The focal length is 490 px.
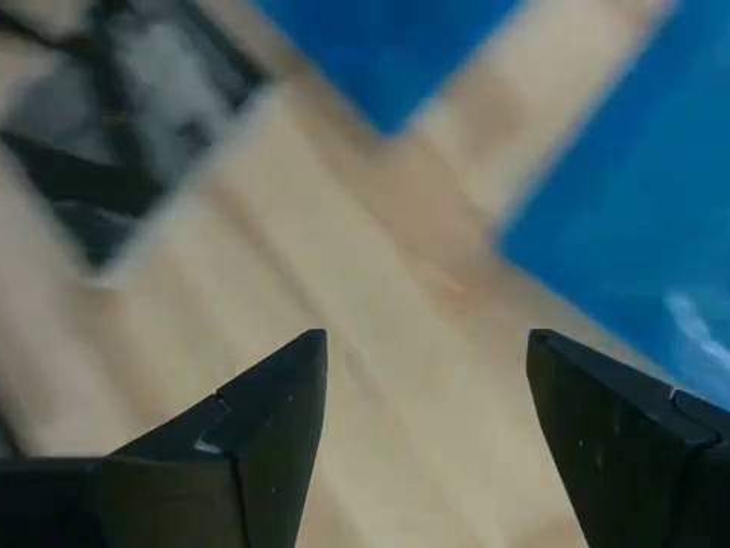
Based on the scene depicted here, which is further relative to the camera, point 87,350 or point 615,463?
point 87,350

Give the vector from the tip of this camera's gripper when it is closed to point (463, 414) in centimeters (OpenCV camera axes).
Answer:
(2.7, 4.3, 10.6)

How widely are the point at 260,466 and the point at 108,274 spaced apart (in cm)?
24.3

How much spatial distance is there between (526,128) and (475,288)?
0.236 ft

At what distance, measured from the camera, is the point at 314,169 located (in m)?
0.238

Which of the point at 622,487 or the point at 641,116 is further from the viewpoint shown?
the point at 641,116

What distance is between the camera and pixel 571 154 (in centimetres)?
20.0

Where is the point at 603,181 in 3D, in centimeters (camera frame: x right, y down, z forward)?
(9.7, -3.8, 19.6)

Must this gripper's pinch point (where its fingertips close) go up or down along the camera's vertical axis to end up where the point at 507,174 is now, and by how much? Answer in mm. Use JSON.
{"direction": "up", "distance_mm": 62}

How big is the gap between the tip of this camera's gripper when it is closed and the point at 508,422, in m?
0.119

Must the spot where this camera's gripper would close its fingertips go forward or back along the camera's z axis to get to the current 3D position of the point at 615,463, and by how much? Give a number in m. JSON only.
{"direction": "back", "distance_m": 0.036}

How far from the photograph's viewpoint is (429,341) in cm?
21.9

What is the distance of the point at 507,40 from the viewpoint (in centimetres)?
21.0

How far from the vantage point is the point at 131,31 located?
0.888ft

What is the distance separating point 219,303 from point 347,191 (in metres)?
0.086

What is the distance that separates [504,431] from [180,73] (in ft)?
0.779

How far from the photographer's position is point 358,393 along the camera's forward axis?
0.751 feet

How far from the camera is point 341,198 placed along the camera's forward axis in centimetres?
23.3

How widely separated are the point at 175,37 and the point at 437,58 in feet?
0.461

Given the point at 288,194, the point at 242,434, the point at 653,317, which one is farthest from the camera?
the point at 288,194

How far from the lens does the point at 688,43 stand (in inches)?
7.40

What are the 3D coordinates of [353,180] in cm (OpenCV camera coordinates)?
(-0.5, -4.4, 23.2)

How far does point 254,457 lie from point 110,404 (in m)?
0.246

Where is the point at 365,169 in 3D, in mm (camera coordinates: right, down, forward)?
(1, -48, 230)

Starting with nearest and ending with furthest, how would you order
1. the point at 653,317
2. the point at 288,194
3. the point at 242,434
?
the point at 242,434 → the point at 653,317 → the point at 288,194

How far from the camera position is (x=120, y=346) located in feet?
0.885

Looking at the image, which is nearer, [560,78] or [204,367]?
[560,78]
